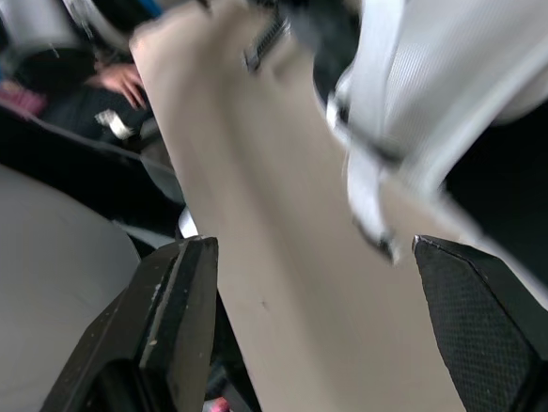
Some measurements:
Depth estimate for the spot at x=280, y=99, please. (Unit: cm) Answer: Around 24.8 centimetres.
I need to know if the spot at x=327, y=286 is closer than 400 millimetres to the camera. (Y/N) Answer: Y
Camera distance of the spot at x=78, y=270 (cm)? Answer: Its depth is about 24.0 centimetres.
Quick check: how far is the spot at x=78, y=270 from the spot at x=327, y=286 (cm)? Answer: 16.5 centimetres
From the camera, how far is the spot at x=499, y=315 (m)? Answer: The spot at x=499, y=315 sits about 0.062 metres away.
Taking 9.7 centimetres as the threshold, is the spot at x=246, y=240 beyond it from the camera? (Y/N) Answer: Y
